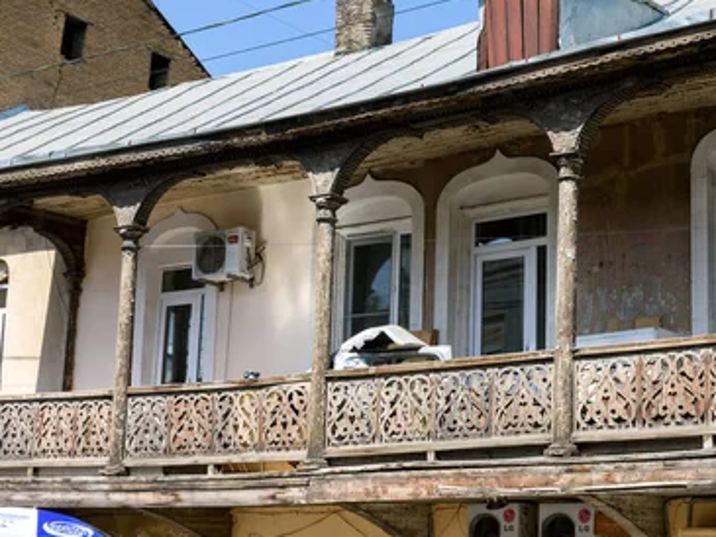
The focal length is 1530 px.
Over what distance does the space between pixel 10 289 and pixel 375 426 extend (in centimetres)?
732

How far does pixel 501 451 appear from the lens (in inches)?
489

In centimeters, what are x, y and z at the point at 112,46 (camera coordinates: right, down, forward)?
(-455, -413, 2867)

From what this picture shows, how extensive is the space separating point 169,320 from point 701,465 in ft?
27.6

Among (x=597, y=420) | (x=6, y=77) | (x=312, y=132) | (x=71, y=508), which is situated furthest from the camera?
(x=6, y=77)

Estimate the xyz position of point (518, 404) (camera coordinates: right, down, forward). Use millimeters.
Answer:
(1286, 1090, 12199)

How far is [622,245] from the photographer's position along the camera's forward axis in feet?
45.9

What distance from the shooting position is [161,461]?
14.6 meters

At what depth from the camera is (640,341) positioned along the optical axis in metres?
11.6

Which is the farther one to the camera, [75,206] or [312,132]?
[75,206]

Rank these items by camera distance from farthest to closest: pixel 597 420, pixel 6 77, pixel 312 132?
pixel 6 77, pixel 312 132, pixel 597 420

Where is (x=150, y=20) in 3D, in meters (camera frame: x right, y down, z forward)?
(-3.96, -4.74, 29.46)

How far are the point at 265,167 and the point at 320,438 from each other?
2958mm

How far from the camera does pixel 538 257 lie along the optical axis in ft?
49.0

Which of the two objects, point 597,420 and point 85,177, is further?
point 85,177

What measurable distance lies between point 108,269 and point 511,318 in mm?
5550

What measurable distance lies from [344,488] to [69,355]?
6210mm

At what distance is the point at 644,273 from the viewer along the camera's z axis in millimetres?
13816

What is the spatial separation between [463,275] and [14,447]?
4.99m

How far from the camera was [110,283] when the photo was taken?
18252 mm

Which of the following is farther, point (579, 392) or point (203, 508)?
point (203, 508)

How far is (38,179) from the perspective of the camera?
16.0 metres

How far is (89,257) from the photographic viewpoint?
18517mm
